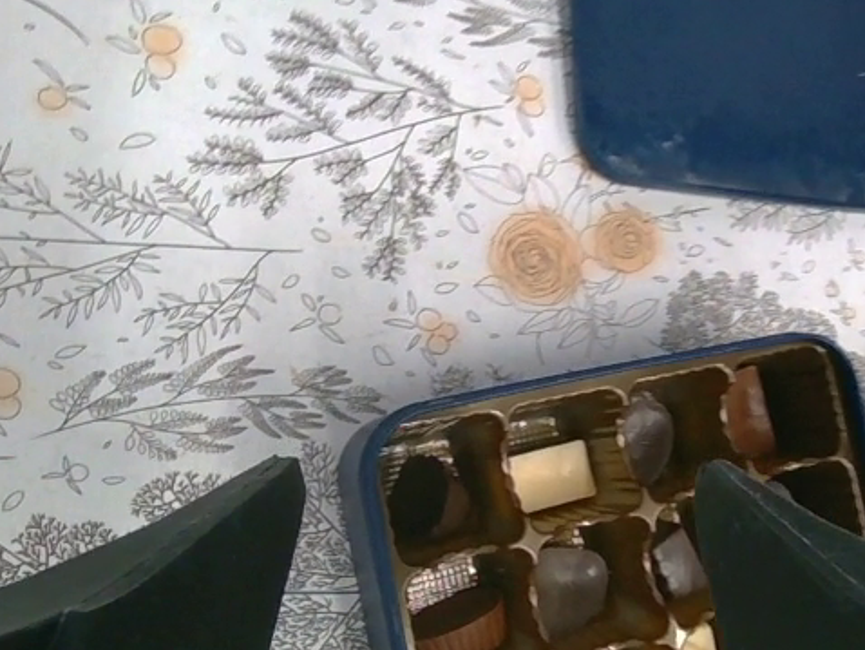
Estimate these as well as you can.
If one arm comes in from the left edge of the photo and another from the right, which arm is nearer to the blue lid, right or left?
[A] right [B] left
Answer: A
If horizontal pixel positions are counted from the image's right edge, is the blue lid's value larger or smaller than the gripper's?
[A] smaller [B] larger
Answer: A
